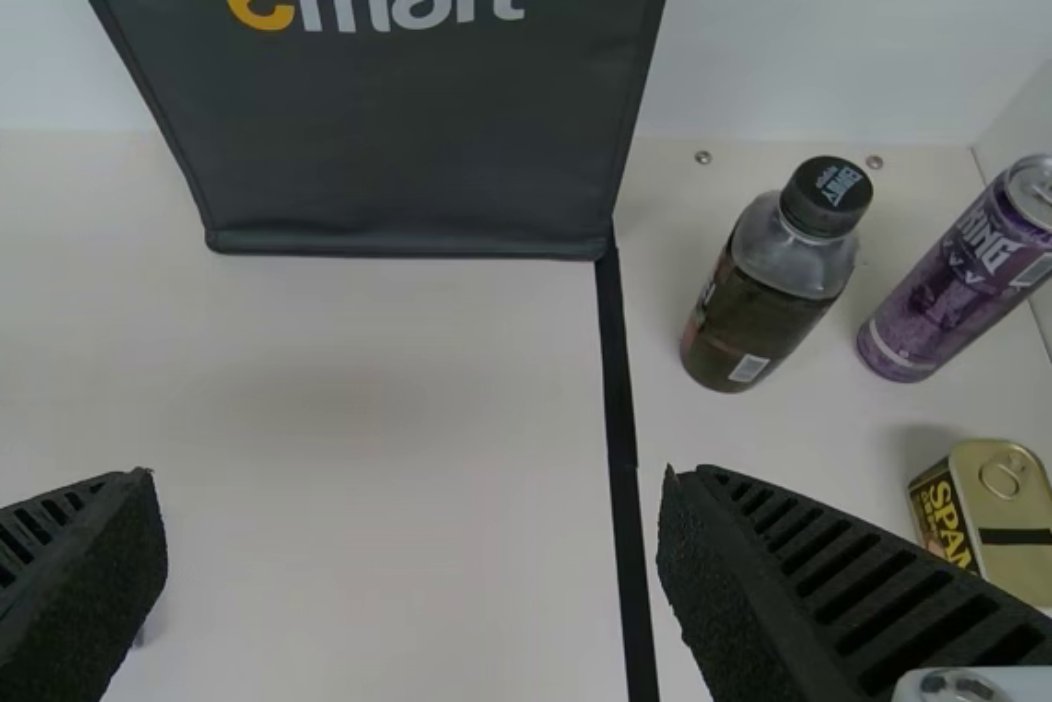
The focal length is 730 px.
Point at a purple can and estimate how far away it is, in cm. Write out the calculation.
Pixel: (970, 277)
Opposite edges: (938, 241), (1014, 309)
Size in pixels = √((1014 − 938)² + (309 − 241)²) = 102 px
True size ≈ 5.8 cm
Depth = focal length × true size ÷ size in pixels = 730 × 5.8 ÷ 102 = 41.5 cm
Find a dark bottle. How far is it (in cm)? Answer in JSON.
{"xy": [771, 277], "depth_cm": 39.0}
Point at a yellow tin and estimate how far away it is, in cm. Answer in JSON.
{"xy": [988, 516], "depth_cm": 41.3}
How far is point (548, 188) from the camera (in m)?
0.487
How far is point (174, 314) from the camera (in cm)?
51.8
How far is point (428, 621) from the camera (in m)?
0.429
